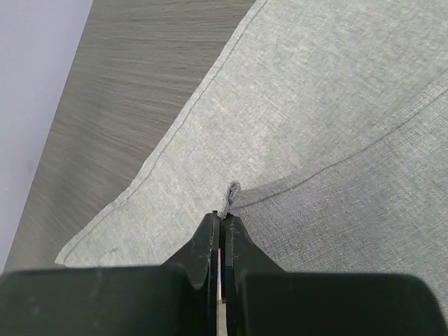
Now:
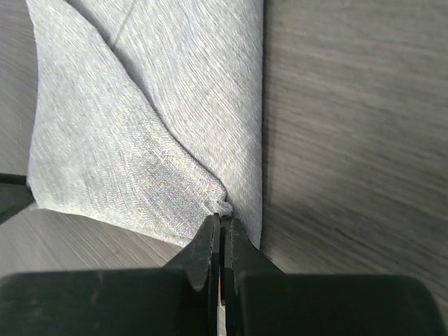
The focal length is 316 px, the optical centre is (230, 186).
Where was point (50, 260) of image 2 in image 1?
out of view
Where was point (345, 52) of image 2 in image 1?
out of view
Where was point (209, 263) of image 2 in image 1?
on the gripper
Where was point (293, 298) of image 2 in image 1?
on the gripper
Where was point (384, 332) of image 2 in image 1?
on the gripper
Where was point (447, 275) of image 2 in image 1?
out of view
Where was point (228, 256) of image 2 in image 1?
on the gripper
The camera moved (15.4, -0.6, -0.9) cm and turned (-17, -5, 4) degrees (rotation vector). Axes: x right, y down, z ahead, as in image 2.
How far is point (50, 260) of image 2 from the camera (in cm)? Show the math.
Match in image 1: out of view, so can't triangulate
Depth by eye ≈ 33.0 cm
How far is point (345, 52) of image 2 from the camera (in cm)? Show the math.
Match in image 1: out of view, so can't triangulate
Depth by eye ≈ 11.5 cm
